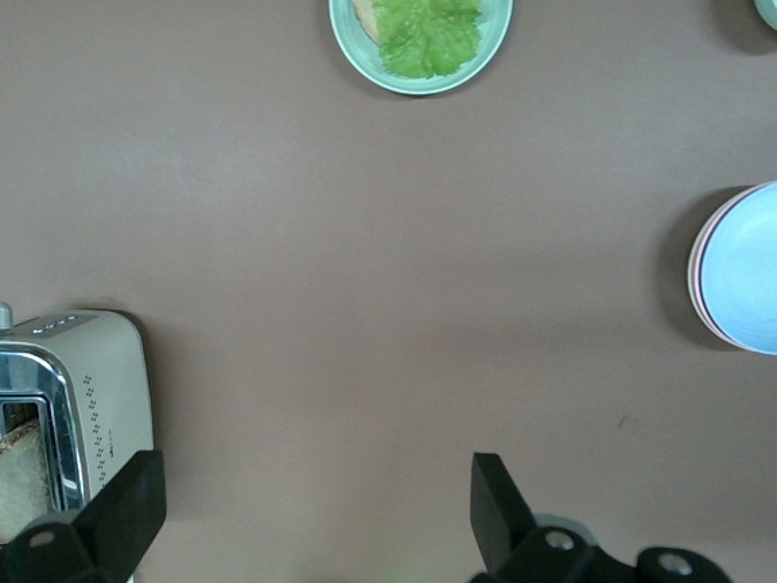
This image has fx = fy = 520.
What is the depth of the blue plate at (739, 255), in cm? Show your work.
Real size: about 16.1 cm
Edge pixels: (737, 202), (737, 344)
Apparent size = 344 - 202 = 142 px
Distance from the camera = focal length * real size / apparent size = 520 * 16.1 / 142 = 59.0 cm
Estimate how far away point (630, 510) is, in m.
0.68
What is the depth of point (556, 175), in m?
0.61
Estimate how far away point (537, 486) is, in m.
0.68
